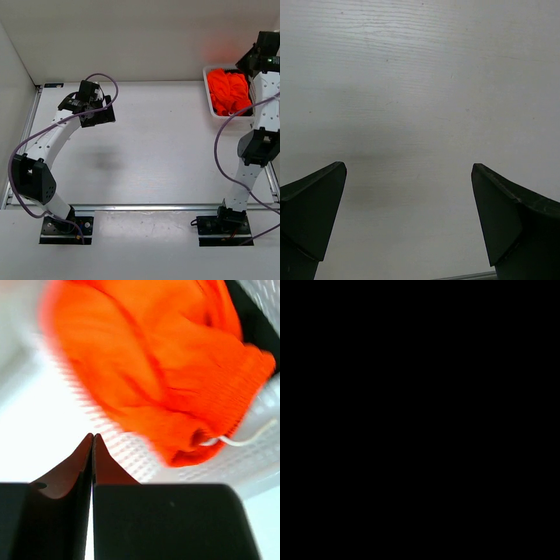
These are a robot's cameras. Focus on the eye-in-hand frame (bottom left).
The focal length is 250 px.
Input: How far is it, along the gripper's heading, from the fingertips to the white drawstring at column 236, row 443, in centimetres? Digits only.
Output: 9.0
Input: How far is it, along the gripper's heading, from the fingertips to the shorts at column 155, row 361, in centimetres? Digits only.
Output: 15.1
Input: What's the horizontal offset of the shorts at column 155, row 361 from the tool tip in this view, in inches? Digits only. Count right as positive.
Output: 2.6
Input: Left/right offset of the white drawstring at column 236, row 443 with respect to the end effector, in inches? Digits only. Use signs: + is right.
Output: 7.0
